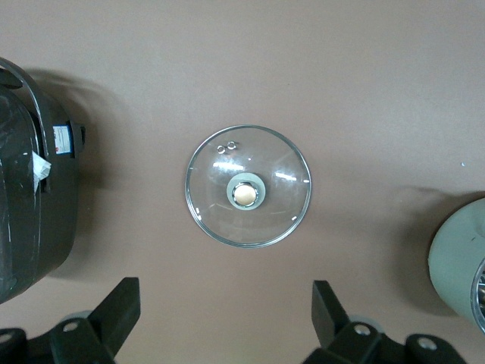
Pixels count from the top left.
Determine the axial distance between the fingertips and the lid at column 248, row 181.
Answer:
approx. 14.1in
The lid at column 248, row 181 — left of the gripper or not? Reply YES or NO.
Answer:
NO
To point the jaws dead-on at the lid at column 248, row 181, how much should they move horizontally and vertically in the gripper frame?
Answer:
right by 0.6in / up by 1.5in
